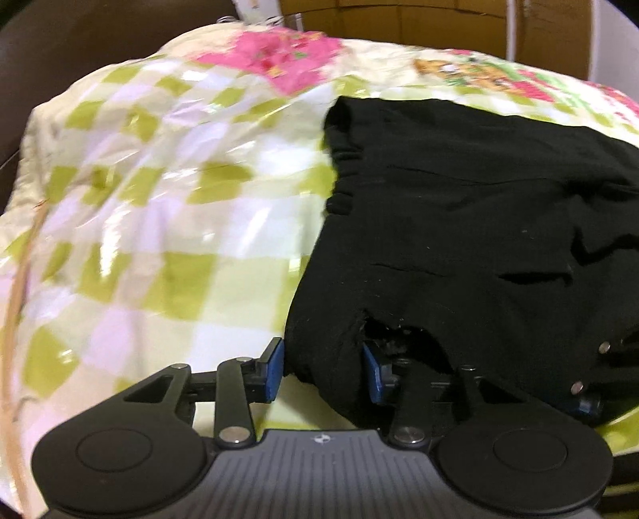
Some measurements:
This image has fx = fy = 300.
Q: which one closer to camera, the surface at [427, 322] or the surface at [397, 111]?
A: the surface at [427, 322]
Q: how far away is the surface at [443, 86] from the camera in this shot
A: 440 mm
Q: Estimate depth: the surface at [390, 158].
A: 238 mm
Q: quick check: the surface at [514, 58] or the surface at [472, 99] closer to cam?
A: the surface at [472, 99]
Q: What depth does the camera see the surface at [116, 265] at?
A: 230 mm
